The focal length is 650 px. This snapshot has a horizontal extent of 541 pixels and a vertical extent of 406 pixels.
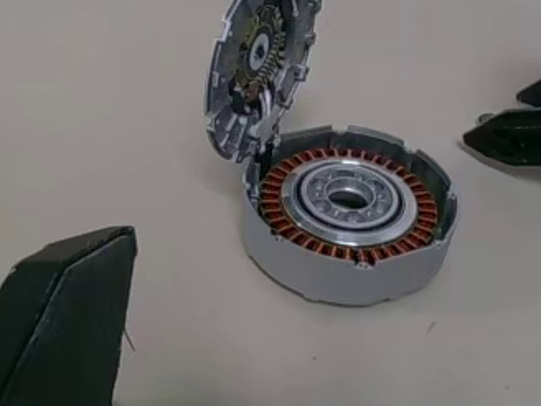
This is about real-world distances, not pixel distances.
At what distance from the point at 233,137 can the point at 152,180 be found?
5.3 centimetres

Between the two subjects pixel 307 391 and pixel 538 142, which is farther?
pixel 538 142

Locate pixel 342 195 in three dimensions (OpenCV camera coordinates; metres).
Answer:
(0.029, -0.003, 0.265)

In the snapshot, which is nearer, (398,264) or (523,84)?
(398,264)

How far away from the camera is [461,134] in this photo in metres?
0.333

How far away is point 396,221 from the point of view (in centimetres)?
25.1

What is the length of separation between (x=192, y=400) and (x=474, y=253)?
0.134 m

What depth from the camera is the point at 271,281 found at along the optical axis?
0.246 m

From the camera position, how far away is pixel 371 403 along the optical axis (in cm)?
21.0

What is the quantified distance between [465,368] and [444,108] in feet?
0.550

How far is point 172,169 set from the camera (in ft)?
0.940

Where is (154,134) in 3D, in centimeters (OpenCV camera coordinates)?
(-5.4, -3.2, 30.4)

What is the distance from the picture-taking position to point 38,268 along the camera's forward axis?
0.259 ft

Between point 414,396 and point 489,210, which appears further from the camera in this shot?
point 489,210

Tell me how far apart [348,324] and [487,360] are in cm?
4.9

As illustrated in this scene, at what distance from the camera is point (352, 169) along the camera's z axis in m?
0.276

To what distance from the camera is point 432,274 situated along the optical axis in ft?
0.819

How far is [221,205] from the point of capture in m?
0.274

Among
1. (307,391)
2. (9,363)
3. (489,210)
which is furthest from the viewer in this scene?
(489,210)

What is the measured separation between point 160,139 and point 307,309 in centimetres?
11.2

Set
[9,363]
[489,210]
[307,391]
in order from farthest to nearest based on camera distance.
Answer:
[489,210] > [307,391] > [9,363]

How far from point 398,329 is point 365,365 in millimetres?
22

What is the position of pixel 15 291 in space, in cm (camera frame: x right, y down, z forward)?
(-2.9, 1.0, 7.5)
